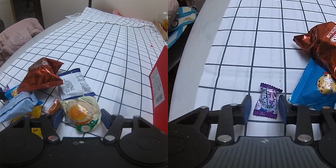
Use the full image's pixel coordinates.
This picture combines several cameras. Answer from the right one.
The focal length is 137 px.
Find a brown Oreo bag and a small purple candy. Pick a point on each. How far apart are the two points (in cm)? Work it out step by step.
Brown Oreo bag: at (333, 46), depth ≈ 15.4 cm
Small purple candy: at (267, 101), depth ≈ 15.7 cm
Difference in the image plane ≈ 10.7 cm
Depth difference = 15.7 - 15.4 = 0.3 cm
Straight-line distance = √(difference in the image plane² + depth difference²) = √(10.7² + 0.3²) = 10.7 cm
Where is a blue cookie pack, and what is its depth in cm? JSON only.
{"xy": [313, 90], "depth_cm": 14.5}
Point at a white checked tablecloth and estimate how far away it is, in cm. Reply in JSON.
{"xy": [275, 8], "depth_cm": 27.9}
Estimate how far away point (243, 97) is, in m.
0.173
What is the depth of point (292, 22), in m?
0.253
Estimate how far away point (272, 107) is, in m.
0.157
